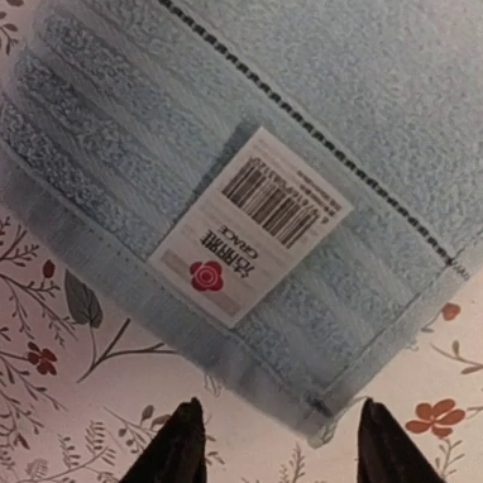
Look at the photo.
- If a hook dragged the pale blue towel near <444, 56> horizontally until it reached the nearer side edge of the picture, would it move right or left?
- Right.
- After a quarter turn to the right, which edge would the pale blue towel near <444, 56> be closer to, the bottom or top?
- Bottom.
